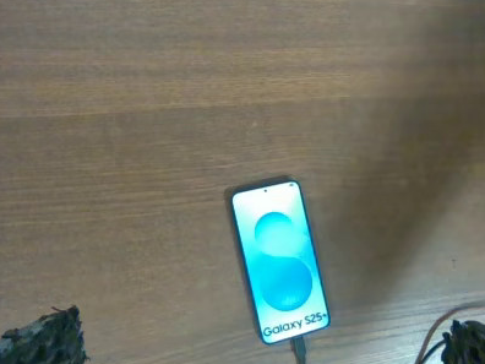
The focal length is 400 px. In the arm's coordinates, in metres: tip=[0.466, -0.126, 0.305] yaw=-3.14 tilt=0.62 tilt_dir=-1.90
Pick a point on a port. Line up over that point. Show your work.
Port: at (299, 341)
Where the gripper would land: (199, 270)
Offset right in the picture ~ 0.105 m
Offset up in the picture ~ -0.073 m
Picture right, in the arm's axes = (cos(yaw), sin(yaw)) = (cos(-3.14), sin(-3.14)) = (-1.000, -0.002)
Picture up, in the arm's axes = (-sin(yaw), cos(yaw)) = (0.002, -1.000)
Move = offset right * picture right + offset up * picture up = 0.105 * (-1.000, -0.002) + (-0.073) * (0.002, -1.000) = (-0.105, 0.073) m
New position = tip + move = (0.466, -0.126) + (-0.105, 0.073) = (0.361, -0.053) m
Length of the move = sqrt((-0.105)**2 + 0.073**2) = 0.128 m
Already lined up (within 0.02 m)? 0.128 >= 0.02, so no
